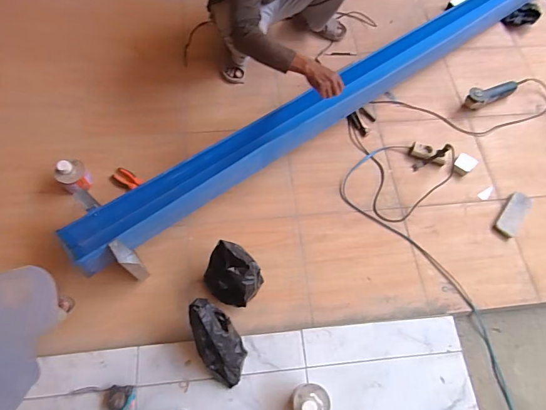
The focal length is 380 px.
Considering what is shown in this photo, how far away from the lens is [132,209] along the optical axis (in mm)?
1237

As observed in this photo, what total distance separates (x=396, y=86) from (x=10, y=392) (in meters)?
1.571

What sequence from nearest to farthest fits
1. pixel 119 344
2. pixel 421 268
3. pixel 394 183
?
pixel 119 344, pixel 421 268, pixel 394 183

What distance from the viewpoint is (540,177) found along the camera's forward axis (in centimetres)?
145.0

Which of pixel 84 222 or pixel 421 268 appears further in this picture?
pixel 421 268

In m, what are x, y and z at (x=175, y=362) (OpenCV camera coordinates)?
(-0.287, 0.461, 1.125)

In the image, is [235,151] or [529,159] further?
[529,159]

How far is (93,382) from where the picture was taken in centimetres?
109.0

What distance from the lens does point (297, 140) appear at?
136.1 cm

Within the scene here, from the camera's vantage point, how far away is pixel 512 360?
3.941 ft

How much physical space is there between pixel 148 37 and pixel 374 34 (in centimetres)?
102.0

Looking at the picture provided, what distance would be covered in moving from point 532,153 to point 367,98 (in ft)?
2.216

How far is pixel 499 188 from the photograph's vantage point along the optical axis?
4.745 ft

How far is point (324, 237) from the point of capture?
4.386ft

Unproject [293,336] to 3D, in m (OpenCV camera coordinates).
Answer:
(0.062, 0.402, 1.172)

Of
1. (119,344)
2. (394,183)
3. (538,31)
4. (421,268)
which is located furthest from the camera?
(538,31)

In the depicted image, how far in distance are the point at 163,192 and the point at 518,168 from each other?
132.2 centimetres

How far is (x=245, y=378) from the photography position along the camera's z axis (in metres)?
1.114

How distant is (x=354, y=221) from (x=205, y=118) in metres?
0.703

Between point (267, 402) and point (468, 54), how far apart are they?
1.592 metres

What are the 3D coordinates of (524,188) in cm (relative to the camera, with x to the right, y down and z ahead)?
(94.1, -6.2, 144.1)

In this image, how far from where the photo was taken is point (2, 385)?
554 millimetres
